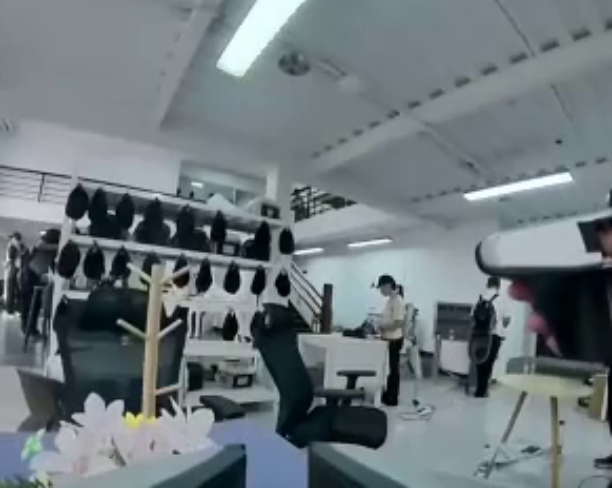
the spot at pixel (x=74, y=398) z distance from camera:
0.9 metres
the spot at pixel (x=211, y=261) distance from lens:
2.6 metres
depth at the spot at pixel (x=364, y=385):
3.3 metres
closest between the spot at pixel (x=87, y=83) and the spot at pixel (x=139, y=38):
The spot at pixel (x=139, y=38)
